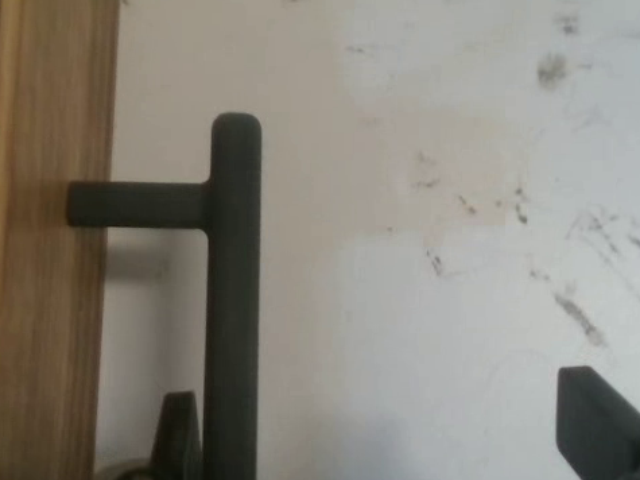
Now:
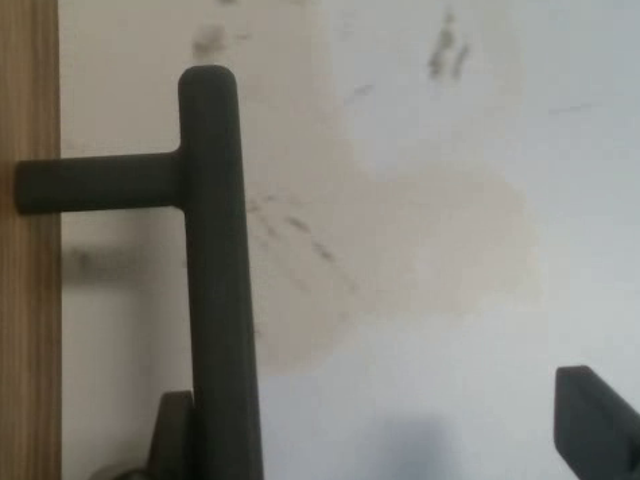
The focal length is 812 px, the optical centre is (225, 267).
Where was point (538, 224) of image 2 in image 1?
out of view
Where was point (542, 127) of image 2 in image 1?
out of view
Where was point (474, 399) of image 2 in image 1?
out of view
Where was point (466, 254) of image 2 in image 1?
out of view
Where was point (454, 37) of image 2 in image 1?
out of view
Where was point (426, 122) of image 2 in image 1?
out of view
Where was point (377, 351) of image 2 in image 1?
out of view
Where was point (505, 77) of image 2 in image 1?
out of view
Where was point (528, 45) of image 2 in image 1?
out of view
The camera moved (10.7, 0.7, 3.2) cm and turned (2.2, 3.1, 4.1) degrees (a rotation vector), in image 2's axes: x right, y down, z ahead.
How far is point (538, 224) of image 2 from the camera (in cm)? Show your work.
Same point in image 1: out of view, so can't triangulate
Depth ≈ 26.8 cm
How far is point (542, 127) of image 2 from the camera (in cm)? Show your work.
Same point in image 1: out of view, so can't triangulate
Depth ≈ 27.5 cm
